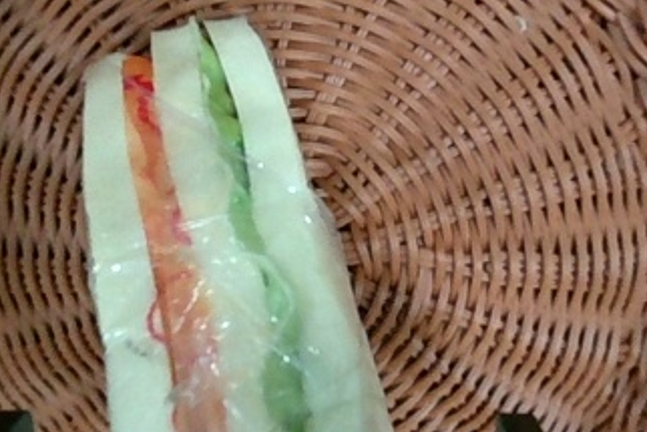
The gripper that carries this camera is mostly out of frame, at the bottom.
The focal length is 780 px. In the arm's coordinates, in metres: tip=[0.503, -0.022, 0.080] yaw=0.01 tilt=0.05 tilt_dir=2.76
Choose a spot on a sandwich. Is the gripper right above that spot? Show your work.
Sandwich: pixel (234, 368)
Going straight down, the gripper lands at: (271, 424)
Error right in the picture ≈ -0.005 m
Error up in the picture ≈ 0.018 m
Picture right, in the arm's axes = (cos(yaw), sin(yaw)) = (cos(0.01), sin(0.01)) = (1.000, 0.010)
Picture up, in the arm's axes = (-sin(yaw), cos(yaw)) = (-0.010, 1.000)
Move = error right · picture right + error up · picture up = -0.005 · (1.000, 0.010) + 0.018 · (-0.010, 1.000) = (-0.005, 0.018) m
New position = tip + move = (0.503, -0.022) + (-0.005, 0.018) = (0.498, -0.004) m
Length of the move = √((-0.005)² + 0.018²) = 0.019 m
Lined up (within 0.02 m)? 0.019 < 0.02, so yes
